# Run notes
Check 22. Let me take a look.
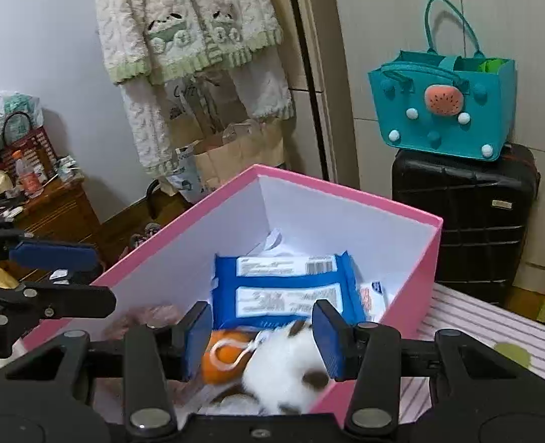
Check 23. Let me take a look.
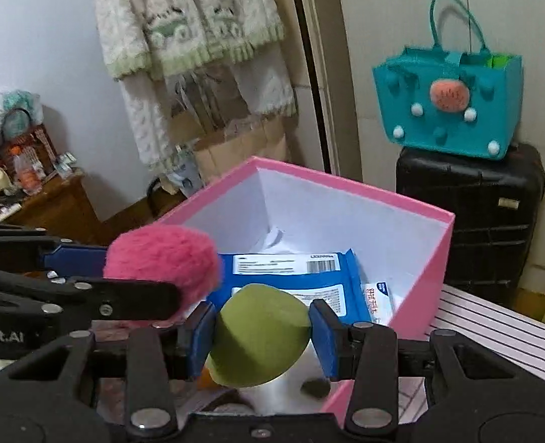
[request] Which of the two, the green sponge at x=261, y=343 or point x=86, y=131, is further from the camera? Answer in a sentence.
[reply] Point x=86, y=131 is further away.
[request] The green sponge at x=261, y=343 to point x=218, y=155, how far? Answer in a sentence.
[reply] The distance is about 111.9 centimetres.
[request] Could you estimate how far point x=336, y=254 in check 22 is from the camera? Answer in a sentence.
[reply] It's roughly 34.9 centimetres from the lens.
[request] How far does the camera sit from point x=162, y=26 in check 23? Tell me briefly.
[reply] Roughly 89.6 centimetres from the viewpoint.
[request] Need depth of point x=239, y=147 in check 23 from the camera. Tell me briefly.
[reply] Looks like 121.2 centimetres.
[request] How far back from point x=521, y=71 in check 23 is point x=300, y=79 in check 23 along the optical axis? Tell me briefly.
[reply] Approximately 59.2 centimetres.
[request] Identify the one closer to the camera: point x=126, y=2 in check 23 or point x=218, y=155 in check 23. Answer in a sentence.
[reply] That's point x=126, y=2 in check 23.
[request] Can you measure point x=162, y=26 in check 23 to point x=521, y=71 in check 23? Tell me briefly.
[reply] Just about 91.7 centimetres.
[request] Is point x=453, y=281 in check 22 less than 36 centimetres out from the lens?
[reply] No
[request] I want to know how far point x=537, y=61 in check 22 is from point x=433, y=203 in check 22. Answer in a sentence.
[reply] That's roughly 44.0 centimetres.
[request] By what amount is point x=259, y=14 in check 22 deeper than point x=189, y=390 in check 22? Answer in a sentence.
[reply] It's 73.2 centimetres deeper.
